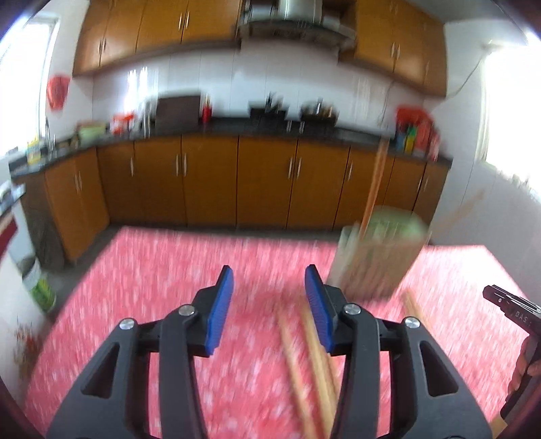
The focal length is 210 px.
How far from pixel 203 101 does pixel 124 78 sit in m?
0.958

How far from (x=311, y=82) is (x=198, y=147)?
46.11 inches

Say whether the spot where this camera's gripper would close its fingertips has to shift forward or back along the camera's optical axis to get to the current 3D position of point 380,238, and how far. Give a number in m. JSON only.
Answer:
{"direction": "forward", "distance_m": 0.108}

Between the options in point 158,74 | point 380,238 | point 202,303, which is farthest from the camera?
point 158,74

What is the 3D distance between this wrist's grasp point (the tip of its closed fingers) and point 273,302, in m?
0.205

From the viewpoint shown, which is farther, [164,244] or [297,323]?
[164,244]

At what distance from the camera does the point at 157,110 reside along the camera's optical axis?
4.873 feet

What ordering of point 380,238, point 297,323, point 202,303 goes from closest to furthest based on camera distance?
1. point 202,303
2. point 380,238
3. point 297,323

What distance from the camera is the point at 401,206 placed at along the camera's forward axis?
1575mm

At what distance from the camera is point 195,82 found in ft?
4.819

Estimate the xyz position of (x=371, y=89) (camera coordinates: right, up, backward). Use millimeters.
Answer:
(1001, 1291, -1562)

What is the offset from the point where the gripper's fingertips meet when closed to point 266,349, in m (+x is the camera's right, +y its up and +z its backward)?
(-0.004, -0.136, -0.108)

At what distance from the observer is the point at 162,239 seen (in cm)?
41.5

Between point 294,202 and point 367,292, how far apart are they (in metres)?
1.222

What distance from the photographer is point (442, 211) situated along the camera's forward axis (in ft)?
5.034

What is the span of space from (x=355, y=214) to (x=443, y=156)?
122.0cm

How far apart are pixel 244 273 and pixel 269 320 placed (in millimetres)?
108

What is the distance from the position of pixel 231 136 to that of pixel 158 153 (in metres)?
0.519

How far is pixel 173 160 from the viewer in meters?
1.261

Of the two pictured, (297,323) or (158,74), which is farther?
(158,74)

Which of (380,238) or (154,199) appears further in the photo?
(154,199)

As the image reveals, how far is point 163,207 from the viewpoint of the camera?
143.1 cm

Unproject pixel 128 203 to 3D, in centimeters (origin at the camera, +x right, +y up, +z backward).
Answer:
(-113.0, 14.0, -138.2)

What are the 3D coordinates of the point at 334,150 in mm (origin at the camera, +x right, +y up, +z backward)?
(441, 481, -1314)

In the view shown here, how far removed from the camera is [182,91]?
149.3 centimetres

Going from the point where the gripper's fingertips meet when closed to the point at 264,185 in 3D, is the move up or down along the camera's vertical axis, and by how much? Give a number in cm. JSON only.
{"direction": "up", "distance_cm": 27.5}

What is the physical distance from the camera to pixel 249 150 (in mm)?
1283
